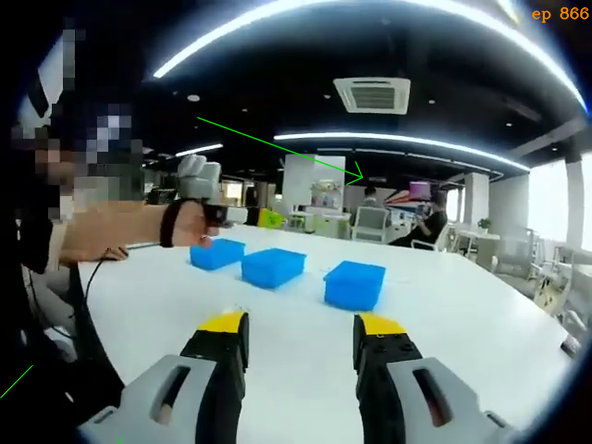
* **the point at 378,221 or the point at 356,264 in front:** The point at 356,264.
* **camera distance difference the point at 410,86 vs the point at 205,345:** 166 centimeters.
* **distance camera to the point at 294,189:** 459 centimeters.
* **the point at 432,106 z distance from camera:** 197 centimeters.
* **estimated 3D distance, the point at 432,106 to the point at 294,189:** 345 centimeters.
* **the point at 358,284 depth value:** 36 centimeters.
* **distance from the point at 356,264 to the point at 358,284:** 16 centimeters.
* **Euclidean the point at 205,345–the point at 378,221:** 281 centimeters.
